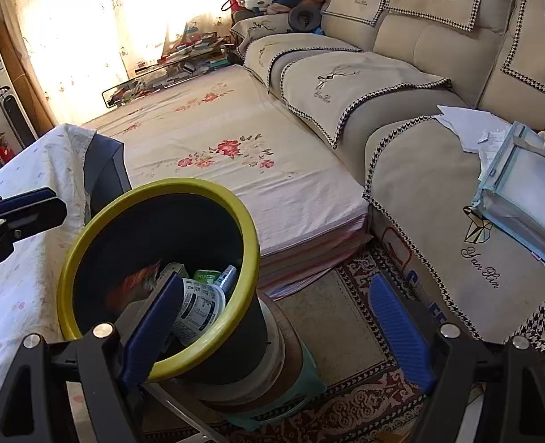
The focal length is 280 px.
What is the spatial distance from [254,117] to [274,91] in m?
0.207

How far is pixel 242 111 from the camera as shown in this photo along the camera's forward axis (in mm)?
1453

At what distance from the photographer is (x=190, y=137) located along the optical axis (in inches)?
53.61

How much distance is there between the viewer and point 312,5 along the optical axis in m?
1.550

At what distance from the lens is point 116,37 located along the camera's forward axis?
6.174ft

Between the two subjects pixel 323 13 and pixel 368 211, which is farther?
pixel 323 13

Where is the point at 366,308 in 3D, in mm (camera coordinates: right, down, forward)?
(308, 291, 844)

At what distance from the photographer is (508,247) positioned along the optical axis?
386 mm

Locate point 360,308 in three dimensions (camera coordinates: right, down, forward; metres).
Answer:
(0.287, 0.291, 0.847)

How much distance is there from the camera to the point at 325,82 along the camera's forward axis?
3.051 feet

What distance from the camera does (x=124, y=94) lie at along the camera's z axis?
2.092 meters

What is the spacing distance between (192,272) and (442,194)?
0.531 m

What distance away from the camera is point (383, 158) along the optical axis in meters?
0.676

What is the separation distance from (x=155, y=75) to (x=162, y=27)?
0.526 m

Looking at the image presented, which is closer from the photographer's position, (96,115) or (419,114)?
(419,114)

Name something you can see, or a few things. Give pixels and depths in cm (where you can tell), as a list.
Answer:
- flowered mattress (233, 133): 130.4 cm
- patterned rug (346, 304): 86.5 cm
- bin (152, 197): 32.1 cm
- green packet (207, 276)

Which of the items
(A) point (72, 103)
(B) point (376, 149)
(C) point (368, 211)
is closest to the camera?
(B) point (376, 149)

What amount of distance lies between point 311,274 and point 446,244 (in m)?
0.518
